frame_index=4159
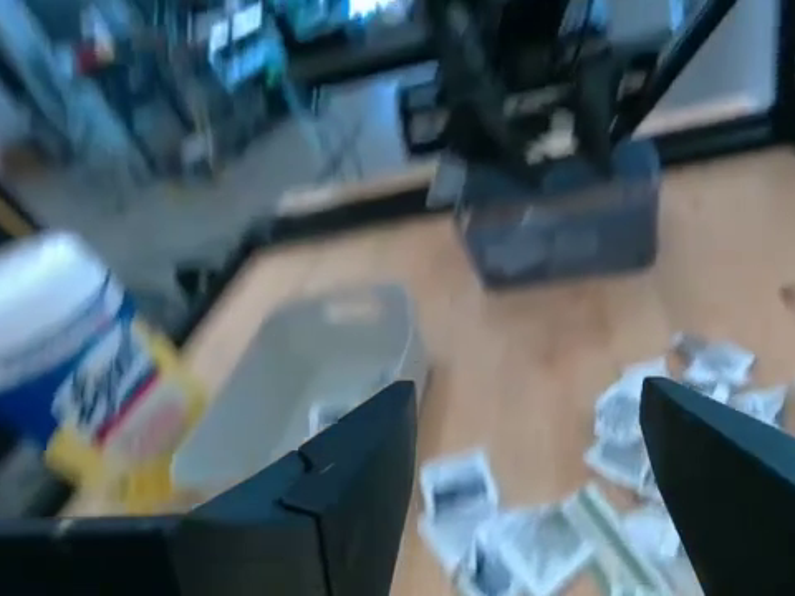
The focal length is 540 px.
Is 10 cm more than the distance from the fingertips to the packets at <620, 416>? no
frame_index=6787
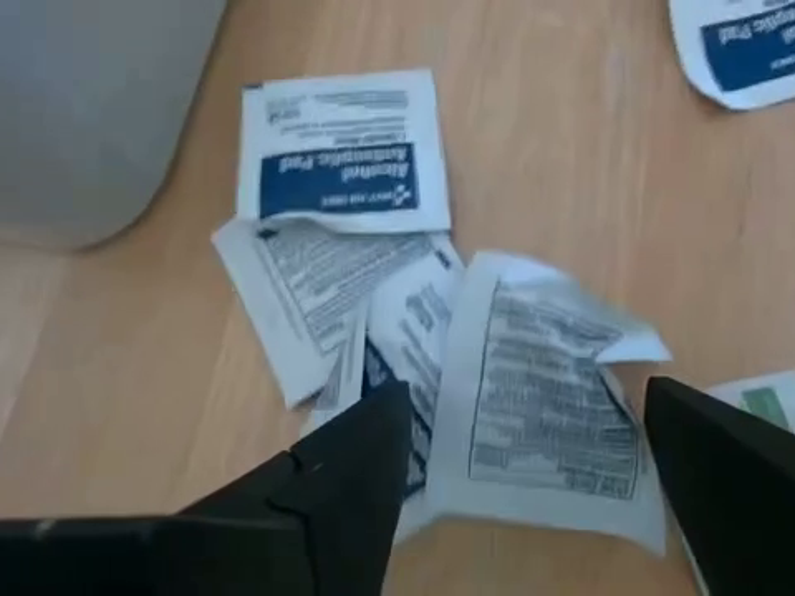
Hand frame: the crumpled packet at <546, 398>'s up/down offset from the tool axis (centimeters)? down by 0.2
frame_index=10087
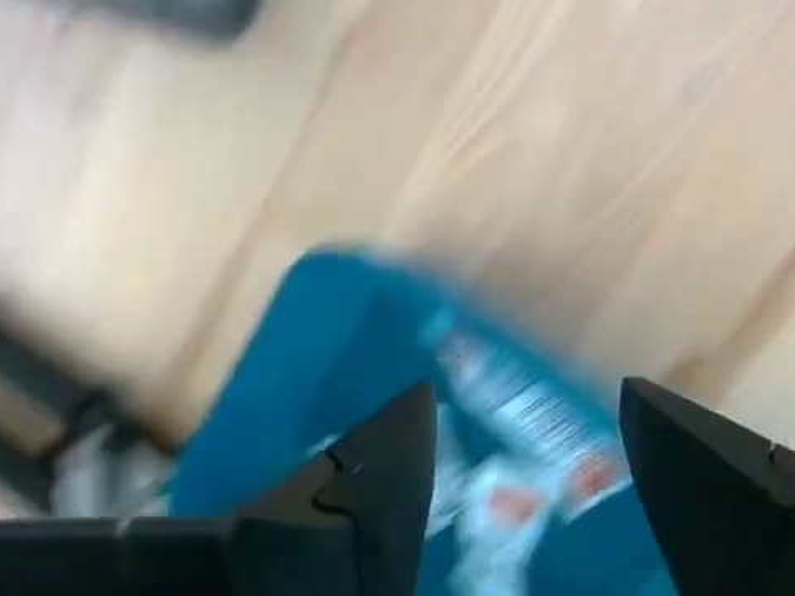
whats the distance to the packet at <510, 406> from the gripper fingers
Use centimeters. 10.6
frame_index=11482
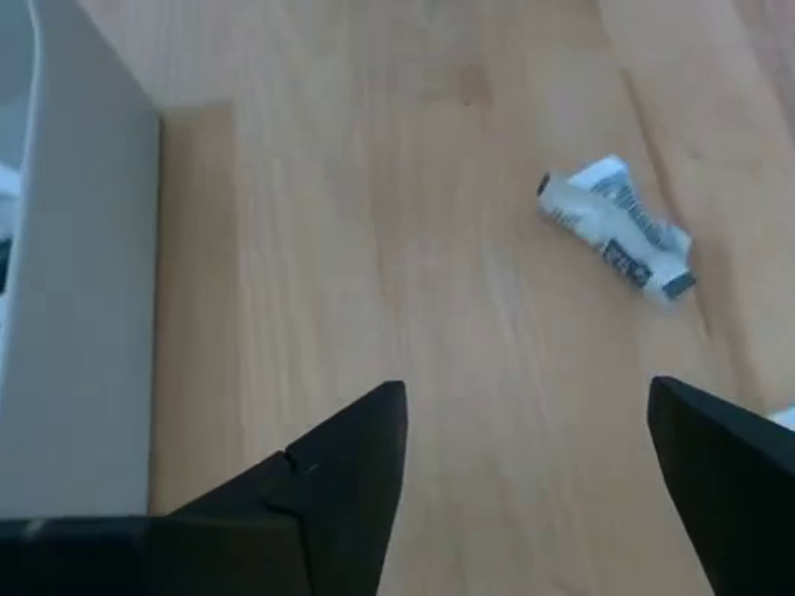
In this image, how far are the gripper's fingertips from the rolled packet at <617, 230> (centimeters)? 7.5
